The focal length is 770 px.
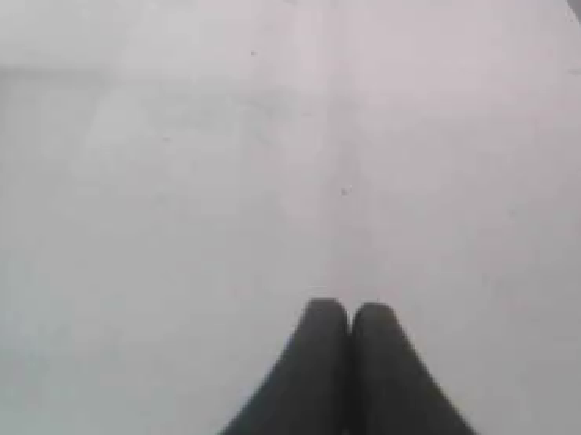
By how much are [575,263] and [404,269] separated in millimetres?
95

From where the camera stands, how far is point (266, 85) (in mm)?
516

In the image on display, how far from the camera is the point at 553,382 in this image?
33.9 centimetres

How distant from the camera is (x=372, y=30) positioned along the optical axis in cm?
60.4

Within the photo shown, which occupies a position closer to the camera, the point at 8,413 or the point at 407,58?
the point at 8,413

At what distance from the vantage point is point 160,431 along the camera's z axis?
0.303 m

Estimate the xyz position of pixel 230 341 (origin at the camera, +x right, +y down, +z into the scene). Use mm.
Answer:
(-25, 53, 339)

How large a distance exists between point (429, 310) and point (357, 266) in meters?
0.042

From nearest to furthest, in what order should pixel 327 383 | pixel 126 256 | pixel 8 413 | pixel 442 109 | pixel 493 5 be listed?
pixel 327 383, pixel 8 413, pixel 126 256, pixel 442 109, pixel 493 5

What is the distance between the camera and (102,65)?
0.513 meters

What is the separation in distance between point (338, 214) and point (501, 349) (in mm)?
113

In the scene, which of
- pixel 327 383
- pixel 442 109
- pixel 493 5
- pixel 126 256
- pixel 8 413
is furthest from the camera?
pixel 493 5

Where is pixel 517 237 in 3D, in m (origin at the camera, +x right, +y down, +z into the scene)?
(0.123, 0.011, 0.415)

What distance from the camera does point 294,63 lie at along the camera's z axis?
0.544m

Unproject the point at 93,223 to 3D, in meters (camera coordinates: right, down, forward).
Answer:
(-0.096, 0.003, 0.389)

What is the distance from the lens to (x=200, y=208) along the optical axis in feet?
1.337

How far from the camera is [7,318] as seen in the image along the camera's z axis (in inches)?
13.32

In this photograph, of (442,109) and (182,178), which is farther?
(442,109)

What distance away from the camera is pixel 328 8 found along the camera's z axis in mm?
626

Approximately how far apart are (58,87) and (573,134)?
1.100ft

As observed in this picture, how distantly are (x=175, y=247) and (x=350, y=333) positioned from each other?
0.284 meters

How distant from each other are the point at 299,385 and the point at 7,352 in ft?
0.858

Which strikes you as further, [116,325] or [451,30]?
[451,30]
